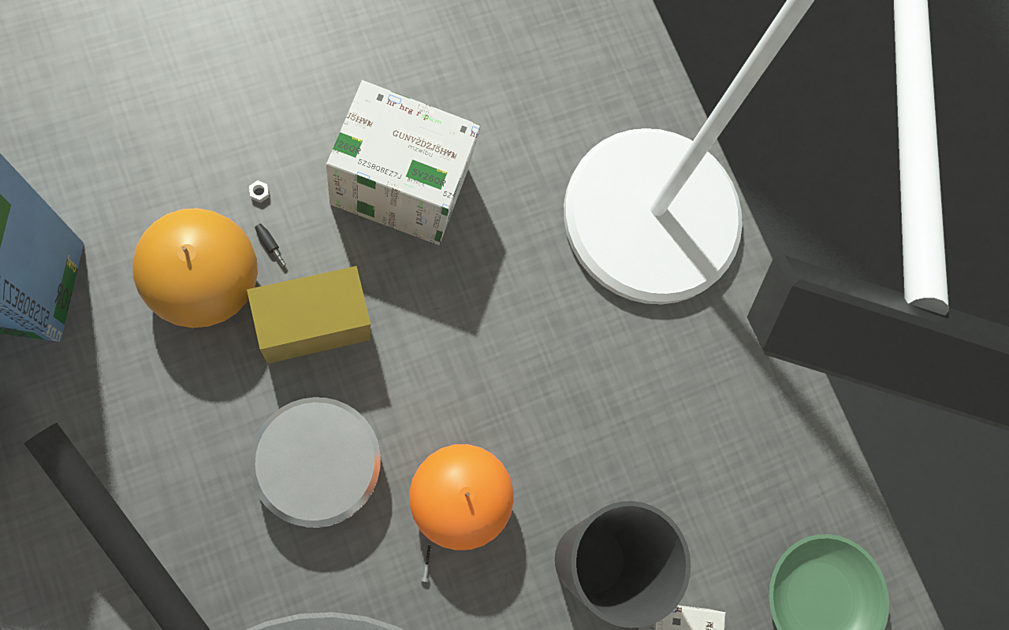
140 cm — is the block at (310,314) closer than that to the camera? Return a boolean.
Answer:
True
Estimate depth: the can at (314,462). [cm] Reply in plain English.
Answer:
Approximately 63.7 cm.
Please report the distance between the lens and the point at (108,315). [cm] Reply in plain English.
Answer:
That's 67.3 cm.
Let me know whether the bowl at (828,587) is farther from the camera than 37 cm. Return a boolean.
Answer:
True
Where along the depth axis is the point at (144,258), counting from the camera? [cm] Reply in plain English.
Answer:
62.1 cm or so.
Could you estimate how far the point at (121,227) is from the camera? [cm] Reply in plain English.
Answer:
I'd estimate 68.8 cm.
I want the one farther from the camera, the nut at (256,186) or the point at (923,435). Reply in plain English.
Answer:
My answer is the point at (923,435).
